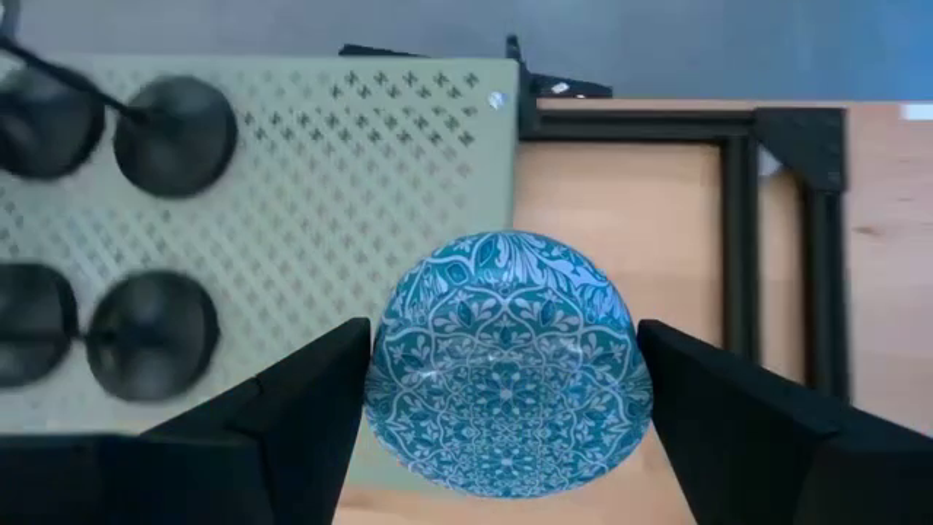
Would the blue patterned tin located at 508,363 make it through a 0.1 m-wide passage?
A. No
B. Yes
B. Yes

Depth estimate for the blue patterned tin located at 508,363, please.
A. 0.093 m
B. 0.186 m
A. 0.093 m

